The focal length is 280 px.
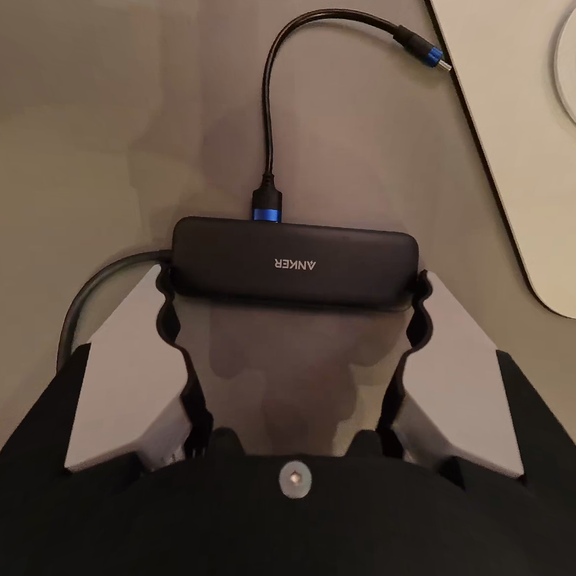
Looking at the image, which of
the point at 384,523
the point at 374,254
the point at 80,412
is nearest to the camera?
the point at 384,523

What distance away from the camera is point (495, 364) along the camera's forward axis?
76 millimetres

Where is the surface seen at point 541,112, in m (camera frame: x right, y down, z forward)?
(0.129, -0.089, 0.138)

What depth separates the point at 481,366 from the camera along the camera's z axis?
7.5 centimetres

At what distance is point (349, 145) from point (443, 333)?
10.7 centimetres

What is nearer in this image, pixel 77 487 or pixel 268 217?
pixel 77 487

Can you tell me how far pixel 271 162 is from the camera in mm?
142

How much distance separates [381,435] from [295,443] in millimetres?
46

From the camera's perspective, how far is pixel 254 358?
0.146 m

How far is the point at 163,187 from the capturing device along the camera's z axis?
0.479ft

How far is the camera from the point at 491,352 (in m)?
0.080

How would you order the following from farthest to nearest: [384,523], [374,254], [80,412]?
1. [374,254]
2. [80,412]
3. [384,523]

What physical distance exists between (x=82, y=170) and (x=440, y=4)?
20.1 centimetres

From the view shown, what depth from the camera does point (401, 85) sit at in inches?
5.65

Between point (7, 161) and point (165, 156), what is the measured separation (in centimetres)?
8.1

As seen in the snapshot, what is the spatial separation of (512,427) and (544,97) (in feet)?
0.557

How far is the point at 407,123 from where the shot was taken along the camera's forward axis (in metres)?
0.144

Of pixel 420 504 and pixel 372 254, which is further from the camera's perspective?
pixel 372 254

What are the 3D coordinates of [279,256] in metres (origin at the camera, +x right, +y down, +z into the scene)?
(-0.004, -0.015, 0.133)

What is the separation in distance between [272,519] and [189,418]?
0.035 metres

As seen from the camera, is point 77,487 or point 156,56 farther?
point 156,56

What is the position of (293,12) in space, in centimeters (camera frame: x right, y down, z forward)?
(0.3, -14.2, 14.4)

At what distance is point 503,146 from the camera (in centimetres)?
13.9
